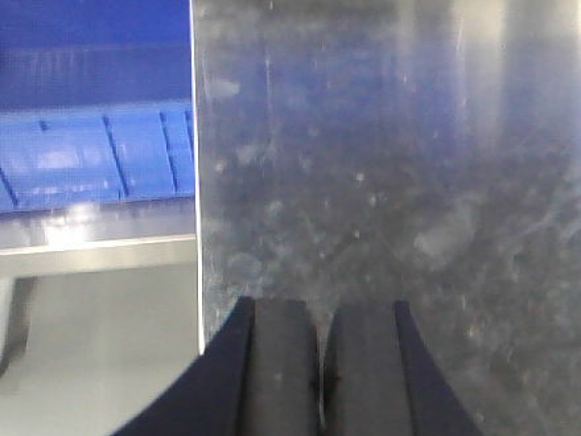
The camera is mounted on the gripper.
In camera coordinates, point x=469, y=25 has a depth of 45 cm.
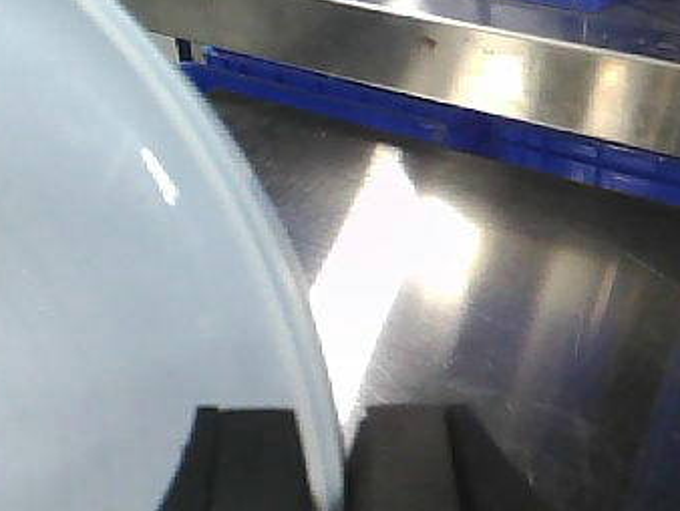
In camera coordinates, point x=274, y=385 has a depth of 12 cm.
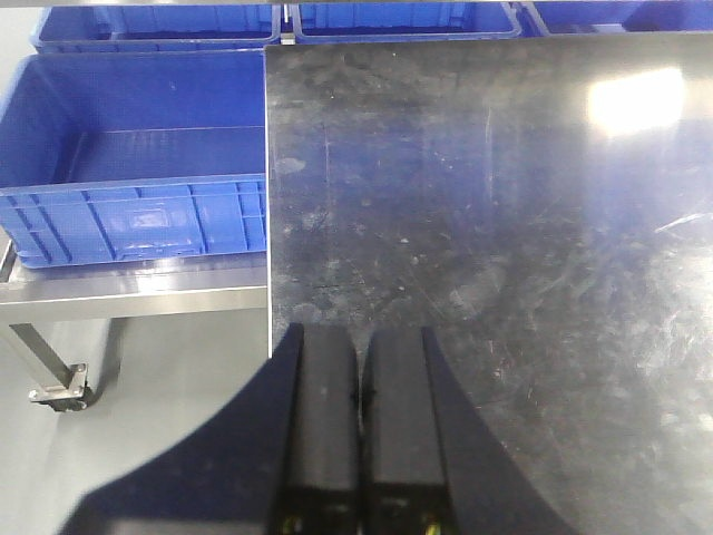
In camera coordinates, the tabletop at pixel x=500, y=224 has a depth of 38 cm.
